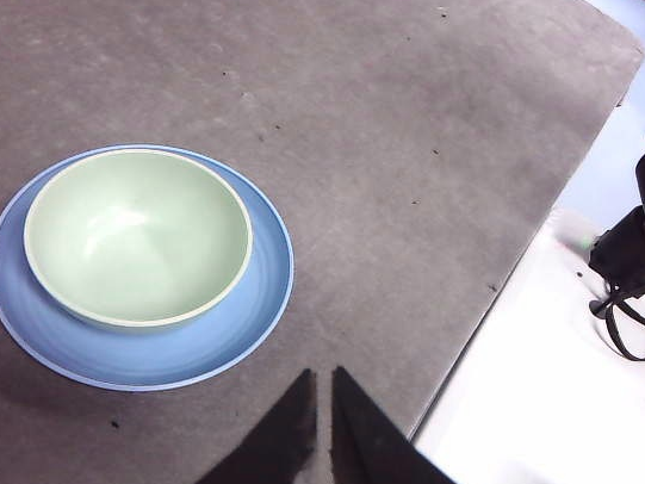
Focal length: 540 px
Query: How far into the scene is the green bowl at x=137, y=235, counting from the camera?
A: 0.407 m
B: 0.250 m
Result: A
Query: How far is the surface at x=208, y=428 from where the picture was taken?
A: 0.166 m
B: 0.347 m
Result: B
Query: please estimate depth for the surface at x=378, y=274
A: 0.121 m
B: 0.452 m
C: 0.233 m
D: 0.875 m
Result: B
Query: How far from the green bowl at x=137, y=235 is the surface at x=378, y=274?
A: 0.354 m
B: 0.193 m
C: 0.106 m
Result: B
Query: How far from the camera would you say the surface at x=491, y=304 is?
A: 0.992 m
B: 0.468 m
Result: B
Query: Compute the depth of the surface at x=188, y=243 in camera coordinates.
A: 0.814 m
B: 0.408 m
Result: B
